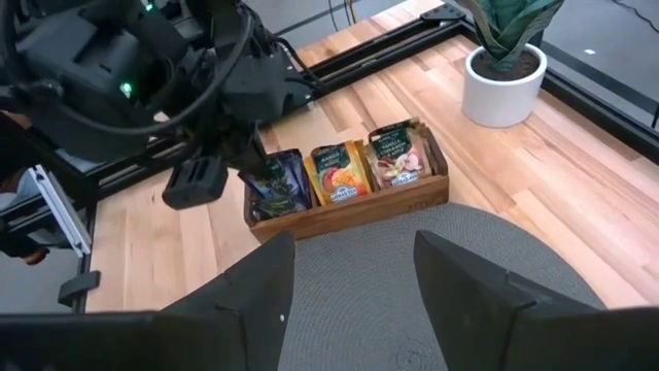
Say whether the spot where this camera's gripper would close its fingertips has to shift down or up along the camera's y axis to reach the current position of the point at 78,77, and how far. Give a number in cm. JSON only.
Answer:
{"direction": "up", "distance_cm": 7.9}

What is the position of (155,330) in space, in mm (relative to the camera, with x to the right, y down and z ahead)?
(-18, 15, 34)

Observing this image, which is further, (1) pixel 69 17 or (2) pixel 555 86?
(2) pixel 555 86

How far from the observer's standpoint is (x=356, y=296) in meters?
0.373

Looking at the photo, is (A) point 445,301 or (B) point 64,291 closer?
(A) point 445,301

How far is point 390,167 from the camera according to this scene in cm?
40.1

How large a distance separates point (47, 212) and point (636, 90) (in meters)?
2.099

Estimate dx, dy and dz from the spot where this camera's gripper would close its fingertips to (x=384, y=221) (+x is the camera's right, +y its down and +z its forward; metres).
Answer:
(0.062, 0.024, 0.311)

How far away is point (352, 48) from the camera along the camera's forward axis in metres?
0.635

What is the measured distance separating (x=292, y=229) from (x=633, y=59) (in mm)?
1991

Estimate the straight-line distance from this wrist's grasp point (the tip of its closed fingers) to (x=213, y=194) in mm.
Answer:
188

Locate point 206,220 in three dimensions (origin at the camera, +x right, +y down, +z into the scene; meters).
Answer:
(-0.180, 0.049, 0.497)

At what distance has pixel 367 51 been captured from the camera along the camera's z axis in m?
0.627

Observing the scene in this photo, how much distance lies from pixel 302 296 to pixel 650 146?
1.433 feet

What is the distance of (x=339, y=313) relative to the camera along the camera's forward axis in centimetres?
36.7

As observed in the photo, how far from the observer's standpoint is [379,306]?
36.1cm

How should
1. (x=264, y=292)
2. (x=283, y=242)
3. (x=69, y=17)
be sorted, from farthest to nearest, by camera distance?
(x=69, y=17) > (x=283, y=242) > (x=264, y=292)

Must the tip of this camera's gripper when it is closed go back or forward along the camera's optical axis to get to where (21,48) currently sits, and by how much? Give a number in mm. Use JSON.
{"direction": "forward", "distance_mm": 63}

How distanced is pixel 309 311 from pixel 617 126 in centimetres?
43.5

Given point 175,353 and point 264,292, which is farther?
point 264,292

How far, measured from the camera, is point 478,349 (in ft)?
0.235

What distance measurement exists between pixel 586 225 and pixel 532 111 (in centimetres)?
18.4

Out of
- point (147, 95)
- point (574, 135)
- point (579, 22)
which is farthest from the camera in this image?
point (579, 22)

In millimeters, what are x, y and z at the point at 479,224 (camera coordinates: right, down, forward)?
(178, 43, 387)

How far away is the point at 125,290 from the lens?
45.8cm

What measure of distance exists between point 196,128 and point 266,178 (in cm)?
11.6

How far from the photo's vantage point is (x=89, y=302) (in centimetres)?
46.2
